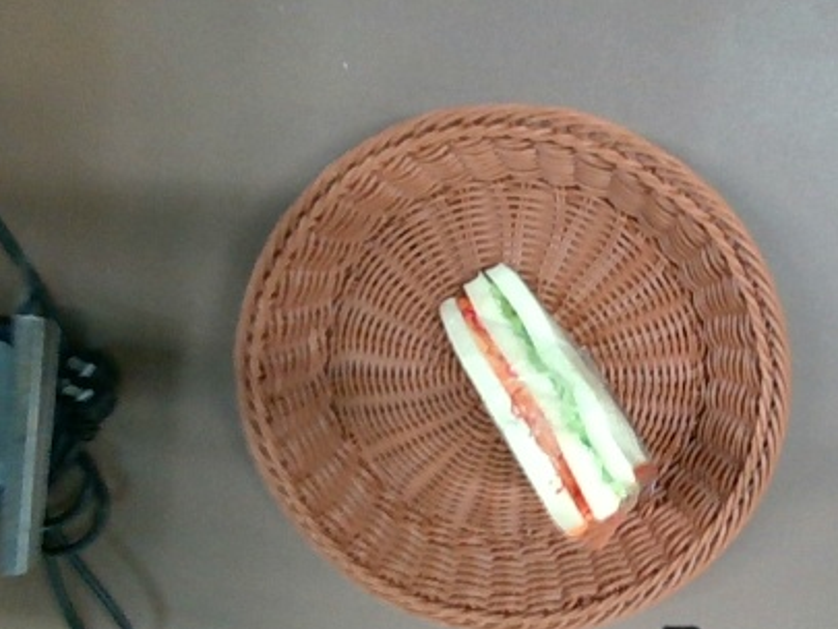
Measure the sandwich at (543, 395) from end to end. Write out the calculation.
Real span ~ 14.7 cm
Opposite edges: (471, 281), (622, 521)
Apparent span = sqrt((622 - 471)**2 + (521 - 281)**2) = 284 px
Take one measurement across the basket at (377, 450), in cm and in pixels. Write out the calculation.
Real span ~ 28.7 cm
Opposite edges: (238, 369), (787, 369)
Apparent span = 787 - 238 = 549 px
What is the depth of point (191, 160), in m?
0.453
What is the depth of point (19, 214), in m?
0.468
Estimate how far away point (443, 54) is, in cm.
42.8
